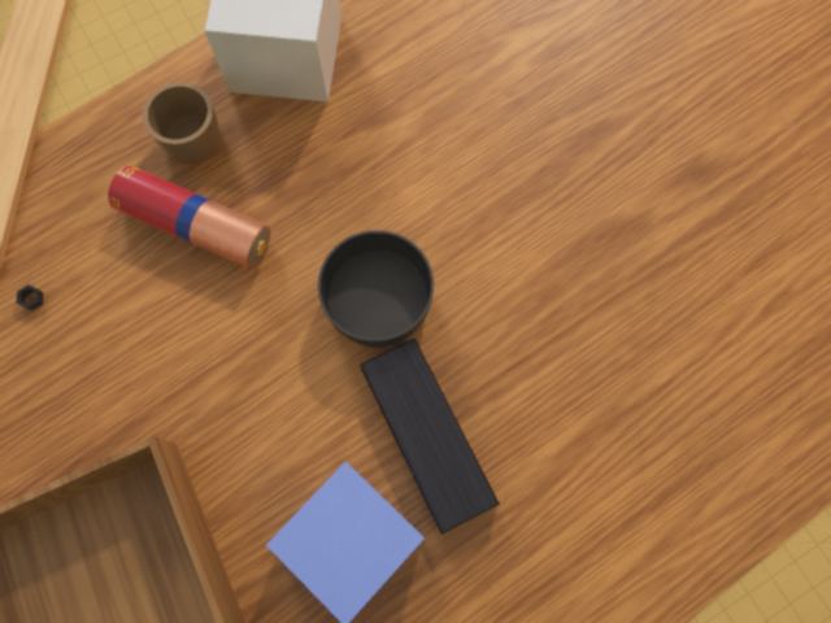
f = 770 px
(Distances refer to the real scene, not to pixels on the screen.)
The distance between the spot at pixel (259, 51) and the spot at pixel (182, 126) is 2 inches.
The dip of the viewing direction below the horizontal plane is 74 degrees.
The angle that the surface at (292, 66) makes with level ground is 90 degrees.
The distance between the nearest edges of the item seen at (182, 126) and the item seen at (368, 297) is 3 inches.
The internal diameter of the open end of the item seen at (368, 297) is 2 inches.
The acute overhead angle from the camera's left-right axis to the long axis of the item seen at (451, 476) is 64 degrees.
